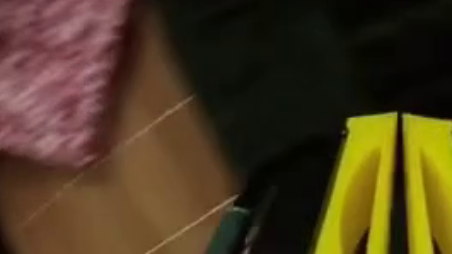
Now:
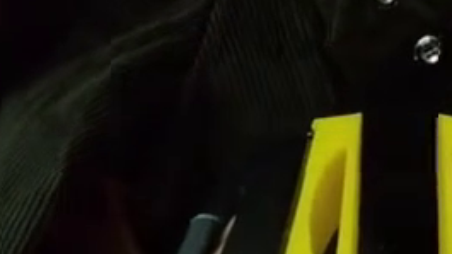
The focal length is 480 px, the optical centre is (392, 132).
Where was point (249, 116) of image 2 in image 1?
out of view
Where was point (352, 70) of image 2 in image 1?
out of view
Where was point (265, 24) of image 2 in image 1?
out of view
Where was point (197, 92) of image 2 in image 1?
out of view
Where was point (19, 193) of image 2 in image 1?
out of view
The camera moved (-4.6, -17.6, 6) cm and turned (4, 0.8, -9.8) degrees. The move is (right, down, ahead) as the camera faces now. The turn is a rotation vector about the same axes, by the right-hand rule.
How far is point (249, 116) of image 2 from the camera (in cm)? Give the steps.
Same point in image 1: out of view, so can't triangulate
Depth ≈ 17.1 cm
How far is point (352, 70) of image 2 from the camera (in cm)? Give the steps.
Same point in image 1: out of view, so can't triangulate
Depth ≈ 17.8 cm
